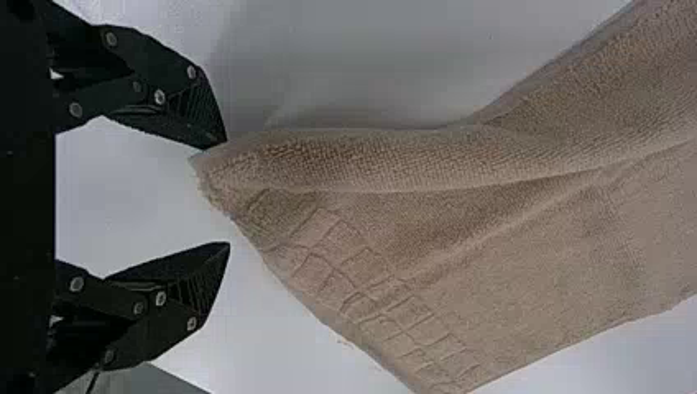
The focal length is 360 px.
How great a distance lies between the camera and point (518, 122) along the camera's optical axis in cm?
20.5

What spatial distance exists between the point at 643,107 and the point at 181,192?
276 millimetres

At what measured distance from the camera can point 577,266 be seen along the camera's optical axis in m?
0.27

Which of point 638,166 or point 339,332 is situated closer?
point 638,166

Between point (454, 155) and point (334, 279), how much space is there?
0.12 meters

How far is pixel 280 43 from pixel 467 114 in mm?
108

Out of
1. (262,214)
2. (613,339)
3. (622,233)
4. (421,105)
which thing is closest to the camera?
(421,105)

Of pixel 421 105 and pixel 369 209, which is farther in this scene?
pixel 369 209

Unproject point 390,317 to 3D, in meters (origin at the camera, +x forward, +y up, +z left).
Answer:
(0.282, -0.097, -0.029)

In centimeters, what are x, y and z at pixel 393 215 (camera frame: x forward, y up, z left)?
(23.8, -1.4, -2.7)

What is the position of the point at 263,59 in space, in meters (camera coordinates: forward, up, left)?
(0.180, 0.069, 0.045)

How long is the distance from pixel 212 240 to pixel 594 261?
0.908 feet

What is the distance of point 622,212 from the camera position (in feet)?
0.80

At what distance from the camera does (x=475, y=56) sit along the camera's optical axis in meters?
0.18

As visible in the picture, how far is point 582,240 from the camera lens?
0.837ft

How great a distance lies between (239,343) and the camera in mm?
295

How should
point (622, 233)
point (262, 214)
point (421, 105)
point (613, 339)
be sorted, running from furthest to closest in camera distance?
point (613, 339) → point (622, 233) → point (262, 214) → point (421, 105)

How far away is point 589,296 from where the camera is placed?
282 mm

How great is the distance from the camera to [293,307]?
0.28 meters

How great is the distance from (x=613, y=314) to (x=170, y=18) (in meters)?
0.38

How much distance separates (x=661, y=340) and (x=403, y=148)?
12.65 inches

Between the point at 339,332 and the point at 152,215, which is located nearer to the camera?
the point at 152,215

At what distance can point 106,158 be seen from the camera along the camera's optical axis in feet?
0.67
